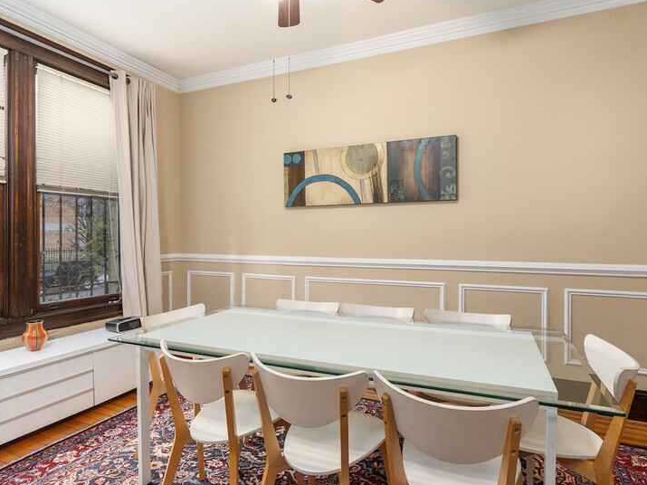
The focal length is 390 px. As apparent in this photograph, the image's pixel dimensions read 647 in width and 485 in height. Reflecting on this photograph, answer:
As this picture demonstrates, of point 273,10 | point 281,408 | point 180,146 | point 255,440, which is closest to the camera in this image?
point 281,408

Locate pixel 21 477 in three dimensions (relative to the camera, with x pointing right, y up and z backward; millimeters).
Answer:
(-1584, -1232, -2104)

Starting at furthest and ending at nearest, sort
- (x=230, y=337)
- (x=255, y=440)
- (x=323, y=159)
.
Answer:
(x=323, y=159) → (x=255, y=440) → (x=230, y=337)

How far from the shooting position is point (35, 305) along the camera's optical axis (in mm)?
2965

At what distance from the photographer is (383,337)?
1839 millimetres

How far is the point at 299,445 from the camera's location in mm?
1546

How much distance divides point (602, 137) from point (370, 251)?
184 centimetres

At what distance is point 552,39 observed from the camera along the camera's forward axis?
8.98 ft

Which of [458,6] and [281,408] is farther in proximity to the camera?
[458,6]

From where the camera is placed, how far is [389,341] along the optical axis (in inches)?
70.0

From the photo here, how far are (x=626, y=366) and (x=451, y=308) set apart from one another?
65.2 inches

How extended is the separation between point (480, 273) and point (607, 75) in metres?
1.60

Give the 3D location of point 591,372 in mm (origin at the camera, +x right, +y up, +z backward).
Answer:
(967, -468, -1383)

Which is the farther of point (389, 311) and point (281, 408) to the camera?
point (389, 311)

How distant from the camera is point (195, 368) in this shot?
1.54m

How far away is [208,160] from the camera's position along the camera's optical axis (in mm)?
4066

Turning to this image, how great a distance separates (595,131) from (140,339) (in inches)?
122

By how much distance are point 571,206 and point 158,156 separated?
367 centimetres

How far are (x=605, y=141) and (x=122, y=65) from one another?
395cm

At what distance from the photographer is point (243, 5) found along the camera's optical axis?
2793 mm

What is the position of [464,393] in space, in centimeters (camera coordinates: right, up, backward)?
(45, -48, -124)

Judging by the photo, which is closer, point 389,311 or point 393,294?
point 389,311

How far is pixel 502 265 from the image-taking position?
2870 millimetres
